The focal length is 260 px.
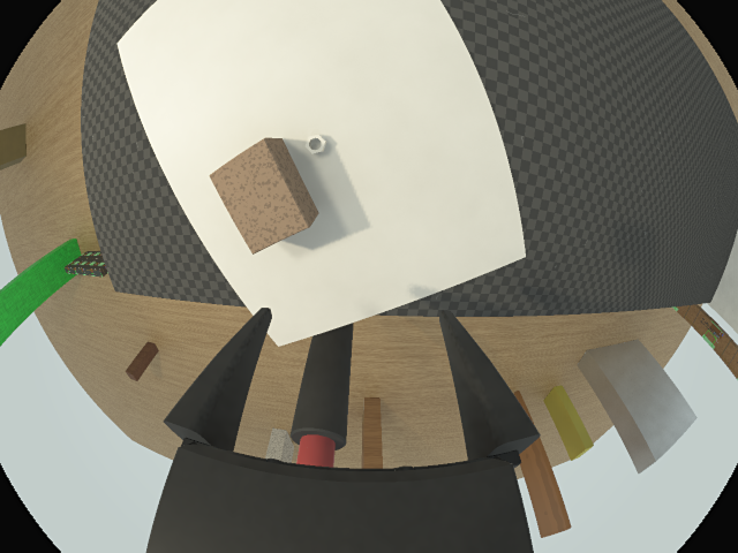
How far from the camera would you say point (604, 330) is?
47.48 inches

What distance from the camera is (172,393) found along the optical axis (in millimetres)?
1519

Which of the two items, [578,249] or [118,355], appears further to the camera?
[118,355]

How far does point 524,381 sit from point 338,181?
1.773 metres

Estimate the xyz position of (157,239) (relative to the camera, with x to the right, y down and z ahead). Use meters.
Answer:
(-0.214, -0.038, 0.197)

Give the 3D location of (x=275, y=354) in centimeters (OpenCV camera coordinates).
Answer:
(-47.9, 39.7, 121.2)

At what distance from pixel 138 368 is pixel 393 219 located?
1751 millimetres

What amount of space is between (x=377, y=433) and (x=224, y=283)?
4.156ft

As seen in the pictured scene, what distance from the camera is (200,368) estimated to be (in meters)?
1.310

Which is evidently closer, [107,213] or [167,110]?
[167,110]

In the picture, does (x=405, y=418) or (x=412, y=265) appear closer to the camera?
(x=412, y=265)

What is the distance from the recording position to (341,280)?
22.1cm

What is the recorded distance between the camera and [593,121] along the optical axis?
0.141 m

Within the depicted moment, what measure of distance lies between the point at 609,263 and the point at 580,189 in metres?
0.116

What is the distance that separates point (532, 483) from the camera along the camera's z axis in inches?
38.14

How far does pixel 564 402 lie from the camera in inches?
51.97

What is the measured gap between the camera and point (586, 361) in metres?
1.266
